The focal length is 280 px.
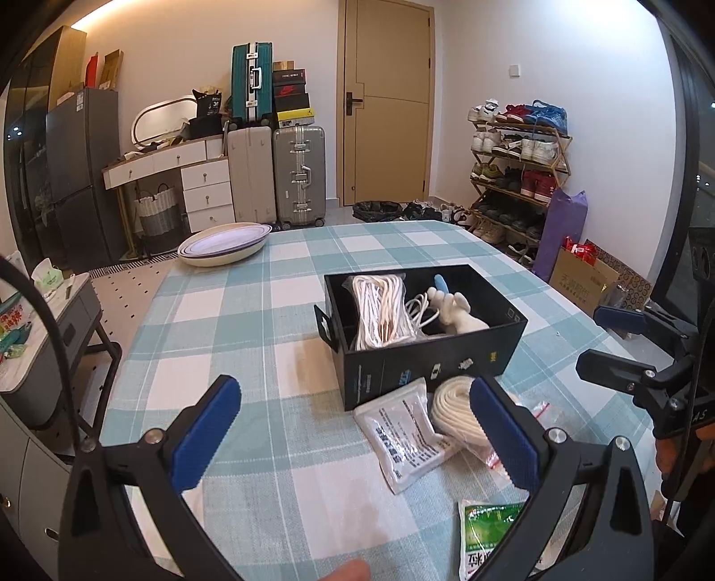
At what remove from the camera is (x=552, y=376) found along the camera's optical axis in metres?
0.252

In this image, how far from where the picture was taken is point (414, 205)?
6.821 ft

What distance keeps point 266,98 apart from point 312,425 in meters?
1.922

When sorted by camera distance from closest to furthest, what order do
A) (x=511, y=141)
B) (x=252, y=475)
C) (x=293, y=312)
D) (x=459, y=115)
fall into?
(x=252, y=475)
(x=293, y=312)
(x=511, y=141)
(x=459, y=115)

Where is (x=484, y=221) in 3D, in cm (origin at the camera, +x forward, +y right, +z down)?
(179.9, 93.8, -55.2)

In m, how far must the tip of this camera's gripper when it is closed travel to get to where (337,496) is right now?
0.116

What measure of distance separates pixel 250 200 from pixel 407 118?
5.255 feet

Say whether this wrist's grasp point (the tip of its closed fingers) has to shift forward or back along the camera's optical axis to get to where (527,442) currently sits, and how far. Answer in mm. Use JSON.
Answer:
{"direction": "back", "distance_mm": 68}

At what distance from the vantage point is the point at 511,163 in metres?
1.432

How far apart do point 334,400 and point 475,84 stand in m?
2.441

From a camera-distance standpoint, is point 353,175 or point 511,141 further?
point 353,175

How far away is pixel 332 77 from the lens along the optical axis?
1.728 metres

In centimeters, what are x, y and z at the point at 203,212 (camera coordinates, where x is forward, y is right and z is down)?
(162.6, -105.2, -58.4)

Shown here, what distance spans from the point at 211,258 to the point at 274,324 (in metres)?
0.205

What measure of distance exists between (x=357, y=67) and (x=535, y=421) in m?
2.583

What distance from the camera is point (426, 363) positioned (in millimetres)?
215

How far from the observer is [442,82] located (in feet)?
6.266

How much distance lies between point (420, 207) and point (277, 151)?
1188 millimetres

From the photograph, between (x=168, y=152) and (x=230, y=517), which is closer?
(x=230, y=517)

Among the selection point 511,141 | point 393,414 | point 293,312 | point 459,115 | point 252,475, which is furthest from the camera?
point 459,115

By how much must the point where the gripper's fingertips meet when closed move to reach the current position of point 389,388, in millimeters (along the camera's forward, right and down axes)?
(92, 29, 43)

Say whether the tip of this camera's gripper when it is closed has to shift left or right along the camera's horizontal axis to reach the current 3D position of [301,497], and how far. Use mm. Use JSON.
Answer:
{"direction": "left", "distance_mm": 40}

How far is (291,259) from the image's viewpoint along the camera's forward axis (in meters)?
0.484

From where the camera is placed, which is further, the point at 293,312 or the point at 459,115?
the point at 459,115

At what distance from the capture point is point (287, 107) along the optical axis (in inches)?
59.44

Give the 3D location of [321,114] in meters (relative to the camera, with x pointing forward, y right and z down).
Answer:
(1.900, -0.287, -1.510)

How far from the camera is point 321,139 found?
62.76 inches
